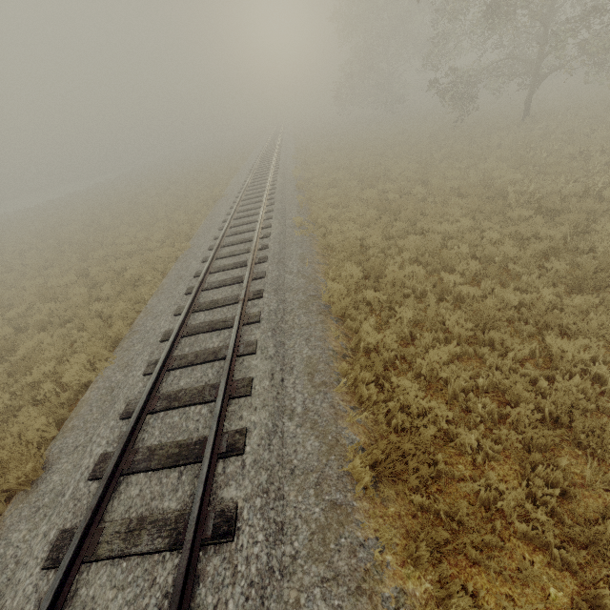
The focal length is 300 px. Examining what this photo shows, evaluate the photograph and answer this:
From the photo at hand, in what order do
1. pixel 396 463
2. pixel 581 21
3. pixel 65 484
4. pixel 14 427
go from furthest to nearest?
pixel 581 21 > pixel 14 427 > pixel 65 484 > pixel 396 463

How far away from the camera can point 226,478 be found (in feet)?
14.1

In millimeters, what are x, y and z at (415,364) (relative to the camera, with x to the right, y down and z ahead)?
(2099, 1136, 5816)

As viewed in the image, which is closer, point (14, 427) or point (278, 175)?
point (14, 427)

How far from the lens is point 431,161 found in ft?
54.1

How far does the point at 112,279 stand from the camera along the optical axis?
12227mm

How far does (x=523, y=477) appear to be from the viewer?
407 centimetres

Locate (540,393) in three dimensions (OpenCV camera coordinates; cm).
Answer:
(384, 144, 496)

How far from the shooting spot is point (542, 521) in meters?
3.55

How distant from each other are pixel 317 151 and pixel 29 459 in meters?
28.6

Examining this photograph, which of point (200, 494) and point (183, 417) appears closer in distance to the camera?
point (200, 494)

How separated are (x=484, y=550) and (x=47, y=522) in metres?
5.93

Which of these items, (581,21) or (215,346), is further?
(581,21)

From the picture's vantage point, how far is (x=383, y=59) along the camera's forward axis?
1218 inches

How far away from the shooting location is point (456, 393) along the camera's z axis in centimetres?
521

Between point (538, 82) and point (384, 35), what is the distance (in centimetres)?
1941

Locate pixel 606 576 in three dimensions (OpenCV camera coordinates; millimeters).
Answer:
(3243, 2915, 3279)

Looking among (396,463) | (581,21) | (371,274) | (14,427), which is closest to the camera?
(396,463)

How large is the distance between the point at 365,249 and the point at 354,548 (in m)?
8.46

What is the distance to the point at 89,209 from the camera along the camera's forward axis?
92.6 feet

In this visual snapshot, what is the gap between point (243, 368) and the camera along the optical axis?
607 cm

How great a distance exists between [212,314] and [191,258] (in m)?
4.96

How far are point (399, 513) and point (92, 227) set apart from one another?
24485mm
